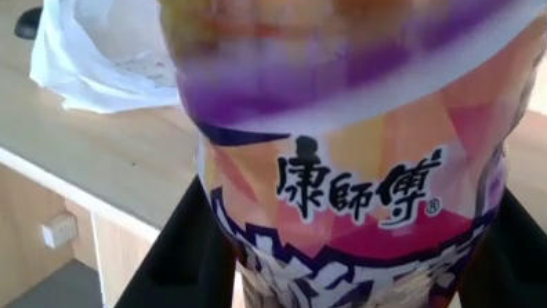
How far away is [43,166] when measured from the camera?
42.8cm

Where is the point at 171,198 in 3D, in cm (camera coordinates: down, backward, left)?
(4.0, -40.7, 9.0)

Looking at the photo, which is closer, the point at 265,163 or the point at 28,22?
the point at 265,163

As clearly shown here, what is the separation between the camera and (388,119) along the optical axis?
0.202 ft

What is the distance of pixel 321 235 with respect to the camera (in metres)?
0.073

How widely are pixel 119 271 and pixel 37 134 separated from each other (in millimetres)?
176

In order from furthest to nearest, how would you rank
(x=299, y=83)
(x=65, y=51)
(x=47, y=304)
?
(x=47, y=304) > (x=65, y=51) > (x=299, y=83)

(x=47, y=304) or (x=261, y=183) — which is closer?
(x=261, y=183)

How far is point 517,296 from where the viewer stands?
2.89 inches

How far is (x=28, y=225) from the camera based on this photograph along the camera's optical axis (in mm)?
1331

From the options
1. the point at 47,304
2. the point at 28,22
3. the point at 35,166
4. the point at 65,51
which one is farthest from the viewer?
the point at 47,304

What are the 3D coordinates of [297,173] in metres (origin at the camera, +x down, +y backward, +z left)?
(0.003, -0.068, -0.004)

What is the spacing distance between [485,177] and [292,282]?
3.9cm

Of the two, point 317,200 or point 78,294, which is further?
point 78,294

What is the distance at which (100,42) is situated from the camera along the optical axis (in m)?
0.619

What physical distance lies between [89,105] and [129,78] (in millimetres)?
73

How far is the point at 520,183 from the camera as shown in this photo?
471 millimetres

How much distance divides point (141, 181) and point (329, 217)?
0.376m

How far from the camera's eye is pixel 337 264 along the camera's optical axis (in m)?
0.076

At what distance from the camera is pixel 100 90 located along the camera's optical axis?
0.514 m

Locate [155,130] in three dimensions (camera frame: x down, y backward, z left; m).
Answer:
(-0.025, -0.490, 0.125)

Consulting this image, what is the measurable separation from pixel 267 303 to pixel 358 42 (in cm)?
5.8

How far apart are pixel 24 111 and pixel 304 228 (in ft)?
1.678
